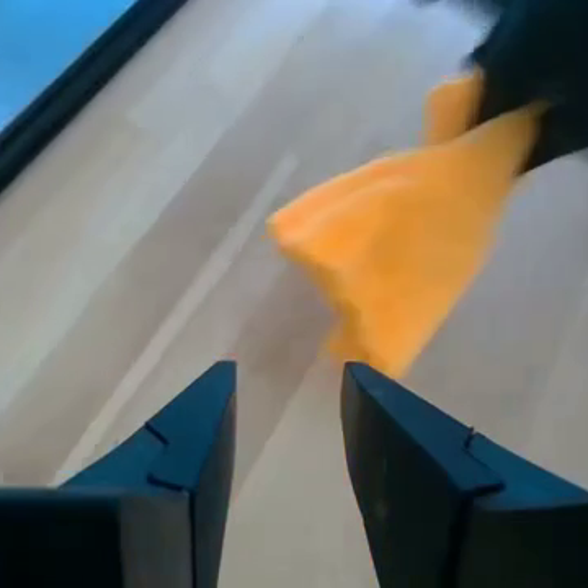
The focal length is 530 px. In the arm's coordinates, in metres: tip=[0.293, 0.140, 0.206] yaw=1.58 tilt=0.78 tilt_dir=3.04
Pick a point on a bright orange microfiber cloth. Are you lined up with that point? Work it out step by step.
Bright orange microfiber cloth: at (386, 231)
Going straight down, the gripper lands at: (223, 488)
Offset right in the image ≈ 0.069 m
Offset up in the image ≈ 0.107 m
Image right, in the arm's axes = (cos(yaw), sin(yaw)) = (cos(1.58), sin(1.58)) = (-0.009, 1.000)
Image up, in the arm's axes = (-sin(yaw), cos(yaw)) = (-1.000, -0.009)
Move = offset right × image right + offset up × image up = 0.069 × (-0.009, 1.000) + 0.107 × (-1.000, -0.009) = (-0.108, 0.068) m
New position = tip + move = (0.293, 0.140) + (-0.108, 0.068) = (0.185, 0.208) m
Distance to move = √((-0.108)² + 0.068²) = 0.128 m
Lined up (within 0.02 m)? 0.128 ≥ 0.02, so no
